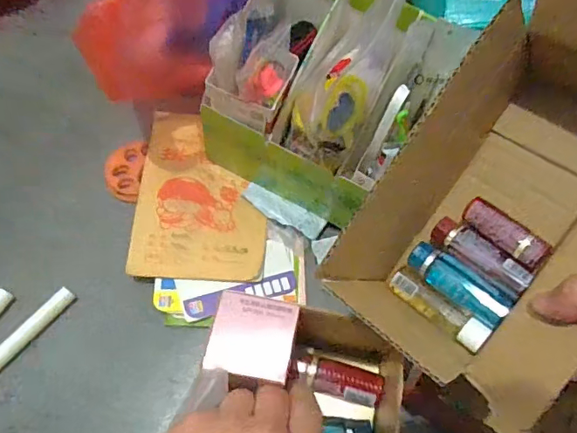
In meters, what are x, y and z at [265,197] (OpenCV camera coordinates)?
(-0.023, -0.019, 0.512)

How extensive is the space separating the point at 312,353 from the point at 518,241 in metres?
0.155

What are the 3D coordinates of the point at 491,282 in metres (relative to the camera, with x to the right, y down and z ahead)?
(0.136, 0.044, 0.331)

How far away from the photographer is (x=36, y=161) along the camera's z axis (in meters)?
0.552

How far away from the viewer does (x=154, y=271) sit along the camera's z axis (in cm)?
47.8

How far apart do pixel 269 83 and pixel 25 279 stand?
309 millimetres

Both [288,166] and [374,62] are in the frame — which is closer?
[374,62]

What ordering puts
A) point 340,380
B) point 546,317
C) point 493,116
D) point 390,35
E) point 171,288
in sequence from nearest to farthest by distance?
point 546,317
point 340,380
point 493,116
point 390,35
point 171,288

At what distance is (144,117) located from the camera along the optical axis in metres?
0.587

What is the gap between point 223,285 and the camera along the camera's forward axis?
0.476 meters

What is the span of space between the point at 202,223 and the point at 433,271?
245 mm

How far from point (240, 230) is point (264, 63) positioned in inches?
6.69

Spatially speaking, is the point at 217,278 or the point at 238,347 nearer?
the point at 238,347

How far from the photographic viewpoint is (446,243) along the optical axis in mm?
349

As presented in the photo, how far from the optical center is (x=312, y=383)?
0.316m

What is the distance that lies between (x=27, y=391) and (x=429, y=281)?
1.199 ft

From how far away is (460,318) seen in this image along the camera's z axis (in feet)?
1.110

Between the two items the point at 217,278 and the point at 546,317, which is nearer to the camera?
the point at 546,317

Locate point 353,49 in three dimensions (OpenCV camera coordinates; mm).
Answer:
(57, -146, 435)

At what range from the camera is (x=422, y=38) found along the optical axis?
415 millimetres

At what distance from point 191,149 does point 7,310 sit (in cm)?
23.5

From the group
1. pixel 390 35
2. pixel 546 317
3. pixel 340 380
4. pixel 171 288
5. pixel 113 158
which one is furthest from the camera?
pixel 113 158

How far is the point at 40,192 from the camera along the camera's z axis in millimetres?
539
